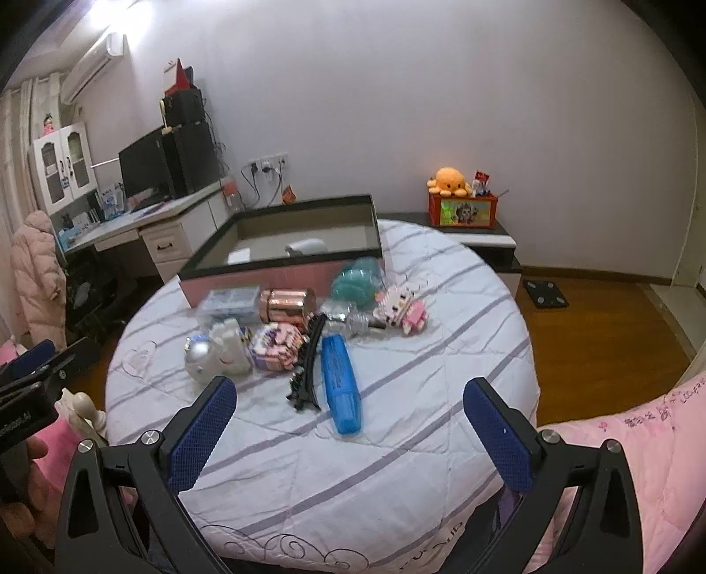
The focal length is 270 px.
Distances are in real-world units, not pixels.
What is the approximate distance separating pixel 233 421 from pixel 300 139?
4.616 ft

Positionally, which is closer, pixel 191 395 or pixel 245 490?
pixel 245 490

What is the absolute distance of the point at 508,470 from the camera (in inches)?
2.50

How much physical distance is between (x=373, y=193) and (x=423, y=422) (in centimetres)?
135.8

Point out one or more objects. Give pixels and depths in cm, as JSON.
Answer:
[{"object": "blue case", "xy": [341, 382], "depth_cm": 21.6}, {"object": "black hair clip", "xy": [307, 367], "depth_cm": 23.1}, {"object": "round table", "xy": [397, 477], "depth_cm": 15.6}]

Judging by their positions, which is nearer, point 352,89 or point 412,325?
point 412,325

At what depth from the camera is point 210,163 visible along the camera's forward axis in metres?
1.21

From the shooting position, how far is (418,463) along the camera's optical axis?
163 millimetres

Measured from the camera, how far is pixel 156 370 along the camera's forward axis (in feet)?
0.83

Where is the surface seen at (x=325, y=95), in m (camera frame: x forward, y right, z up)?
(1.066, -0.109, 1.032)

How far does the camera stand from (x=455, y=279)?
1.085 ft

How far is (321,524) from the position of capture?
0.440 ft

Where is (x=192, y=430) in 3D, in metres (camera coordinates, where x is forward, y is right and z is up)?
(0.069, -0.049, -0.040)

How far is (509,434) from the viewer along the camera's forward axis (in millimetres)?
67

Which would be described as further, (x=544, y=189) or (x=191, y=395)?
(x=544, y=189)

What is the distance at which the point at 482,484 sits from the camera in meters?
0.14

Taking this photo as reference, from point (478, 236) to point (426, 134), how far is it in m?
0.57

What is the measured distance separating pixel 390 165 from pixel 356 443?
1368 mm
